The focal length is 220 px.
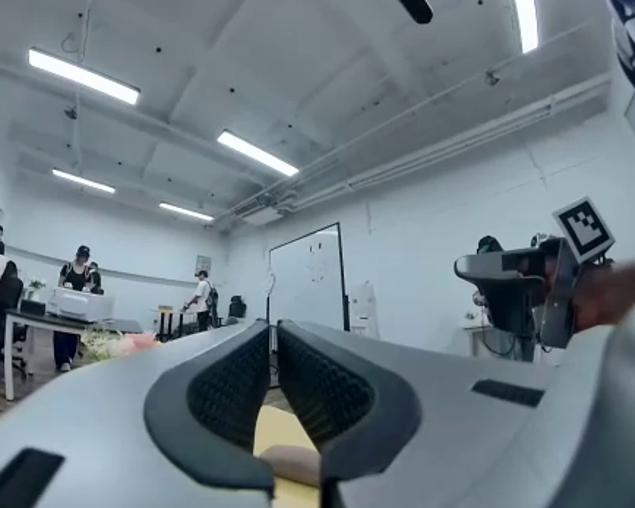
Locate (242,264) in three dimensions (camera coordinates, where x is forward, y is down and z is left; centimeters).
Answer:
(559.2, 30.5, 195.2)

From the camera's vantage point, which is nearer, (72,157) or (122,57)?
(122,57)

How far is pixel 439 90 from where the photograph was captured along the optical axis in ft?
8.708

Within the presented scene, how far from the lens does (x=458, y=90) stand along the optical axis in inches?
94.58

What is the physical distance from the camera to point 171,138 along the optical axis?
8.423 ft

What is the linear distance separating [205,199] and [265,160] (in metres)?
2.713

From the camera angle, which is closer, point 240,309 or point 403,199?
point 403,199

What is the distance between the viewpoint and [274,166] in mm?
2782

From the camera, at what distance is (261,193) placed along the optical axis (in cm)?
378.6

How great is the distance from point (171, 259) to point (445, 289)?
569.3 cm

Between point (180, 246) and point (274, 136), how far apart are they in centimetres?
384.5

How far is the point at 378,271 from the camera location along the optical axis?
3429 millimetres

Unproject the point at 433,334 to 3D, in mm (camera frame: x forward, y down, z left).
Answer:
(2810, 1060, -1514)

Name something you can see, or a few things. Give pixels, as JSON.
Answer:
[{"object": "case", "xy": [297, 464]}]

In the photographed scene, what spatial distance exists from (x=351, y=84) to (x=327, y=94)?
0.379 metres

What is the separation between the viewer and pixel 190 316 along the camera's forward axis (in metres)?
4.960

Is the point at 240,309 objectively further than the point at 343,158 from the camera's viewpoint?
Yes

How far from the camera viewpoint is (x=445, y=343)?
2704 millimetres
